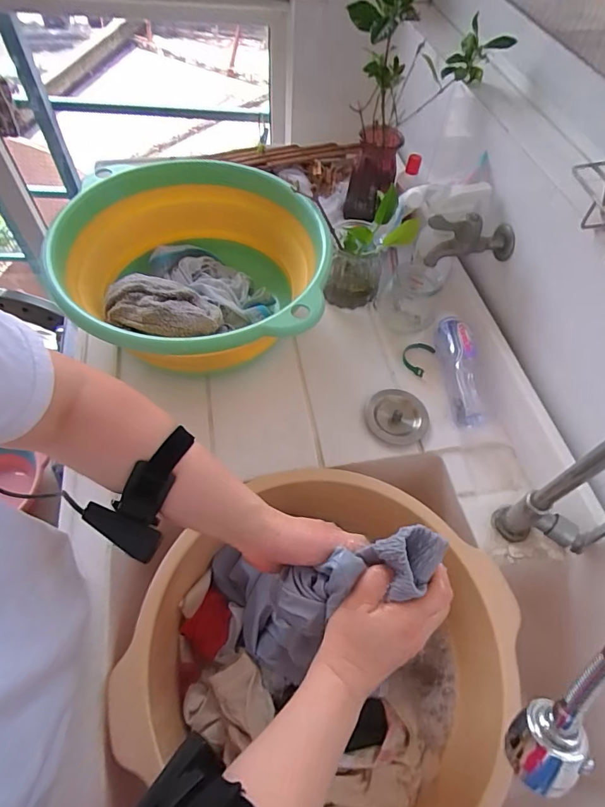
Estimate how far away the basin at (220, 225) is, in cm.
62.5
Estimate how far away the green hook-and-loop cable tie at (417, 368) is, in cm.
67.2
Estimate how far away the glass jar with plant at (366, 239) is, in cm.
68.5
